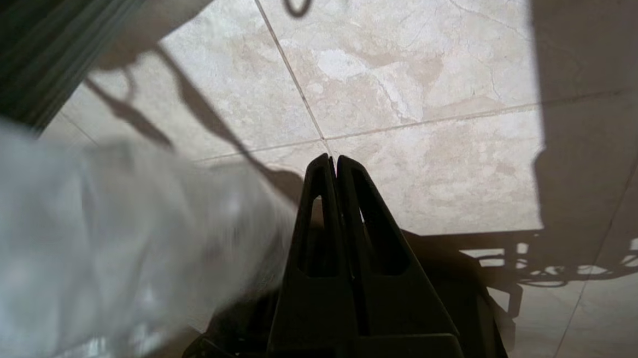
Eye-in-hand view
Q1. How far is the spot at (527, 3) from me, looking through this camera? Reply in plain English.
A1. From where the picture was taken, the spot at (527, 3) is about 26 cm away.

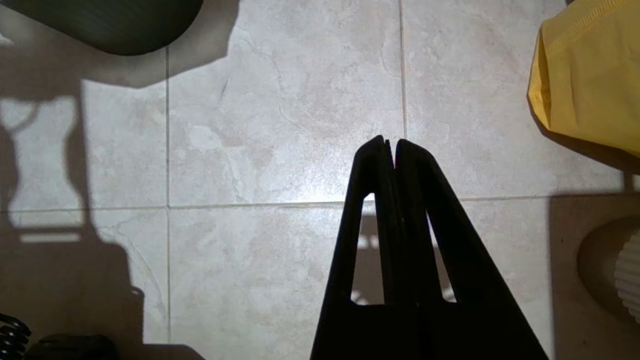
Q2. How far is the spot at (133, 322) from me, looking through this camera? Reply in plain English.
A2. From where the picture was taken, the spot at (133, 322) is about 62 cm away.

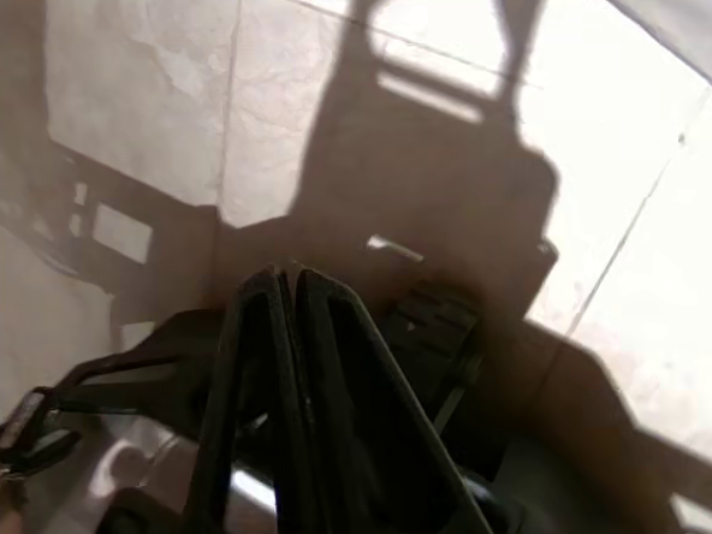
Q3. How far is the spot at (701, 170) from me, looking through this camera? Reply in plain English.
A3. From where the picture was taken, the spot at (701, 170) is about 49 cm away.

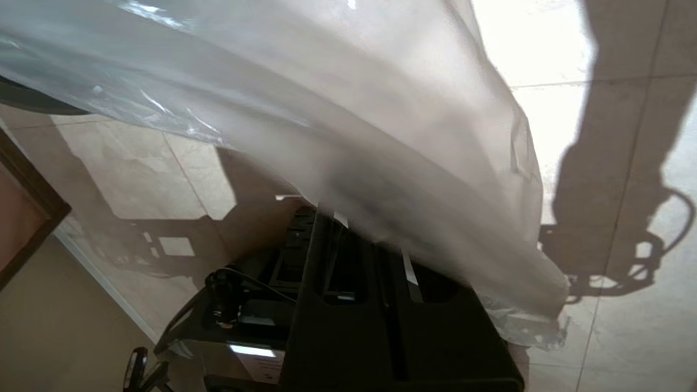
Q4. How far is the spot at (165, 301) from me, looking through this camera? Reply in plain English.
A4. From where the picture was taken, the spot at (165, 301) is about 102 cm away.

